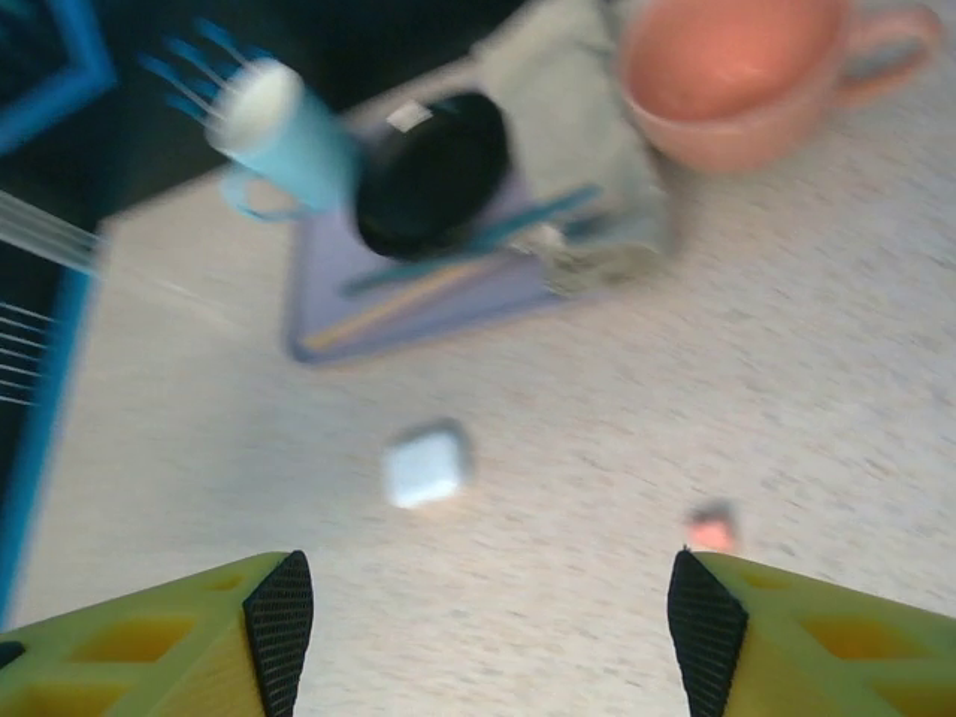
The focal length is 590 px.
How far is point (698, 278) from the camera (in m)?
0.351
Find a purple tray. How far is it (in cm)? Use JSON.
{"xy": [433, 292], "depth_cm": 43.4}
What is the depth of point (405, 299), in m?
0.441
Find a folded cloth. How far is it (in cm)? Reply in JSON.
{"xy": [575, 90], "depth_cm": 39.9}
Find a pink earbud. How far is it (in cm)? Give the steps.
Pixel: (713, 526)
Edge pixels: (689, 537), (732, 537)
Size in the image = 732 - 689 = 43 px
Real size: about 2.1 cm
Distance from the camera = focal length * real size / size in the image = 590 * 2.1 / 43 = 28.8 cm
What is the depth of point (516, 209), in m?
0.423
